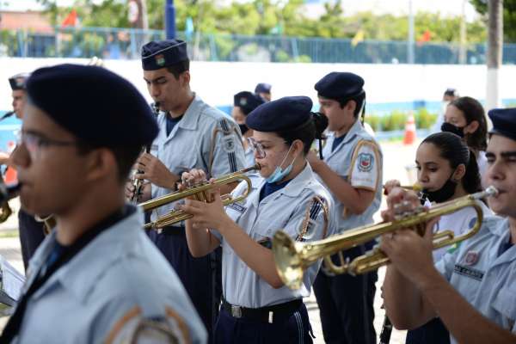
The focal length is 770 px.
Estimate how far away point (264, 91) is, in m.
10.430
